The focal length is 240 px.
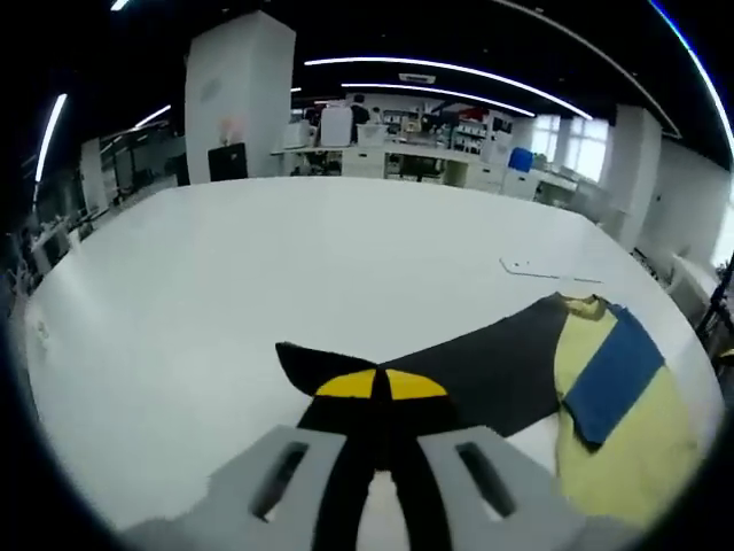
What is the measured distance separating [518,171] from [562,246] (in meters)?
1.956

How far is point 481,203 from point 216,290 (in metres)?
0.787

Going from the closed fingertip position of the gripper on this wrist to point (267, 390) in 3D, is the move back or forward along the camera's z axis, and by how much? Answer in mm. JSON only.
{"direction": "forward", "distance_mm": 73}

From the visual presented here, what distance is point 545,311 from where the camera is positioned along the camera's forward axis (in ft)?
0.986

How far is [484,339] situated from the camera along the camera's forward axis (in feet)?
0.871

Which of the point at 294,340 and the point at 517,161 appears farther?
the point at 517,161

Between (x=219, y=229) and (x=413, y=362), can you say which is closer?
(x=413, y=362)

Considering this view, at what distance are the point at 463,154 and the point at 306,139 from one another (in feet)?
5.773

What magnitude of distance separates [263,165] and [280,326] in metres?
2.596

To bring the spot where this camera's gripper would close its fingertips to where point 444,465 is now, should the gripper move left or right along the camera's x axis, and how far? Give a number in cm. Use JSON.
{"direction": "right", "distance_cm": 2.0}

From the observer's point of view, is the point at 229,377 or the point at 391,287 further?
the point at 391,287

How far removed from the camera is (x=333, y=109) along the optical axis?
6.107ft

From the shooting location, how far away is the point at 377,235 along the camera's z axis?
48.7cm

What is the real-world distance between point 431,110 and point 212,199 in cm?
663.3

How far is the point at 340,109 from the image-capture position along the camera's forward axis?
1869 mm

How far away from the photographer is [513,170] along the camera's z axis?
1.993 metres

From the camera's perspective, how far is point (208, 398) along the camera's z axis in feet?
0.568

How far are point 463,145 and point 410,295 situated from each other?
242.58 inches

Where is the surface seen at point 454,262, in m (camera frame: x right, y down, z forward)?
(0.137, -0.013, 0.415)

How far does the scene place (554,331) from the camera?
0.870 ft

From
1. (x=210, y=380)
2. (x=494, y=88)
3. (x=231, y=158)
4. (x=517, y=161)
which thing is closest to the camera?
(x=210, y=380)

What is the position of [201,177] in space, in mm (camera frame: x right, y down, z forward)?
(-1986, -1039, 2040)

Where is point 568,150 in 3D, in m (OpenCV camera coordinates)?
(4.653, -2.895, 3.970)

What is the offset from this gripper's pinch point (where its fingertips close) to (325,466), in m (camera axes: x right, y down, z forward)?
(-0.011, -0.001, -0.079)

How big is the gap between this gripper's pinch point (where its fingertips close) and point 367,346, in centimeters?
13.7

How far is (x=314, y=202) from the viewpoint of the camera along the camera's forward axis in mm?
649

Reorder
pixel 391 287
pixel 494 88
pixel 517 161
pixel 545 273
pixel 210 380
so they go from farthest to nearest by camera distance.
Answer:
pixel 494 88
pixel 517 161
pixel 545 273
pixel 391 287
pixel 210 380
